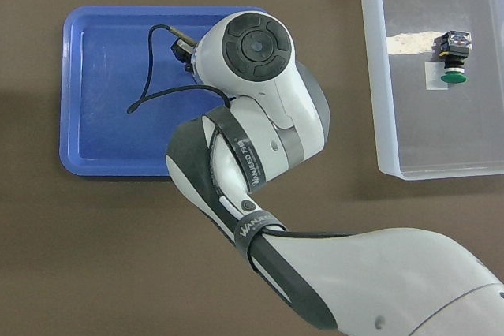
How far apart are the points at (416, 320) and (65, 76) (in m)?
0.618
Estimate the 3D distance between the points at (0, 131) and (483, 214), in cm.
77.9
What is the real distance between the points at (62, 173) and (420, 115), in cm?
58.7
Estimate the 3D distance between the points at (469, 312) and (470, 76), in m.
0.595
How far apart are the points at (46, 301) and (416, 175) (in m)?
0.613
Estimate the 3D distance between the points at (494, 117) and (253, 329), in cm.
51.6
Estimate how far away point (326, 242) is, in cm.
46.0
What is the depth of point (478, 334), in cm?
36.9
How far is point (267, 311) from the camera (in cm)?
84.0
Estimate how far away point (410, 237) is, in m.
0.433
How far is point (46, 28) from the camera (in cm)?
89.3
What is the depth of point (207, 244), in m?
0.852
